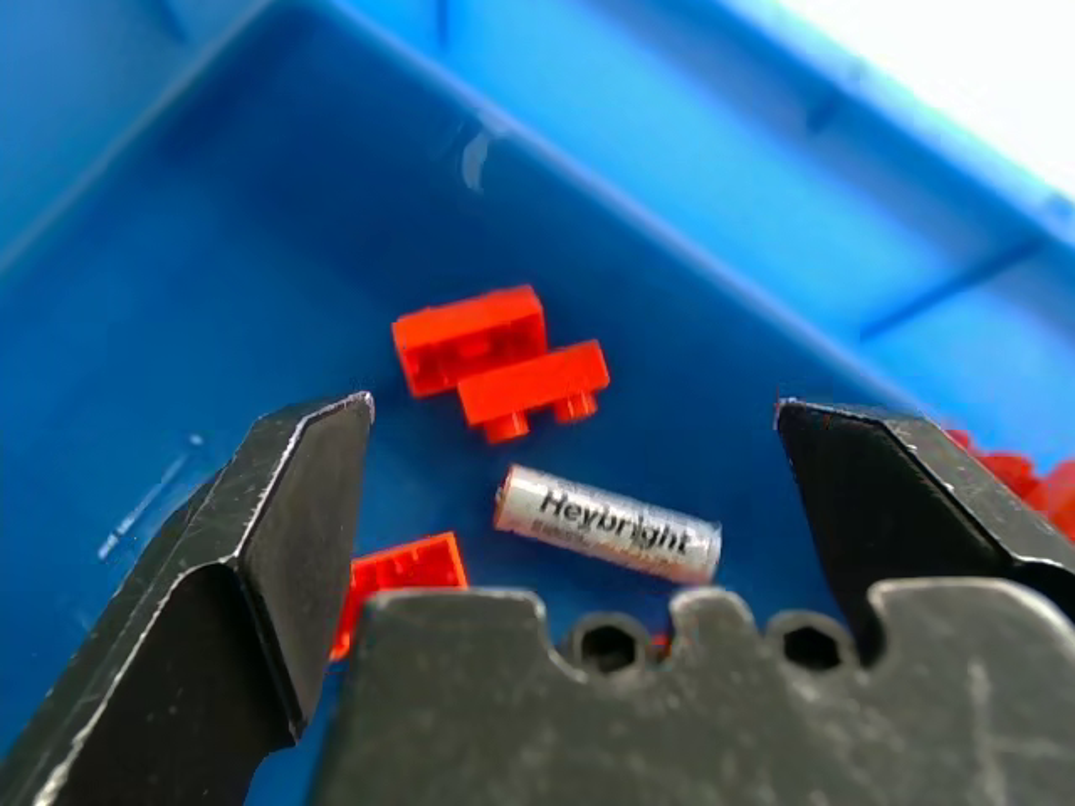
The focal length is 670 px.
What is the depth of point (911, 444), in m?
0.07
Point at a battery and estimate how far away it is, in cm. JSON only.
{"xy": [573, 516], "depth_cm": 13.5}
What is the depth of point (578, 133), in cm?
14.9
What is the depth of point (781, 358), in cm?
15.2
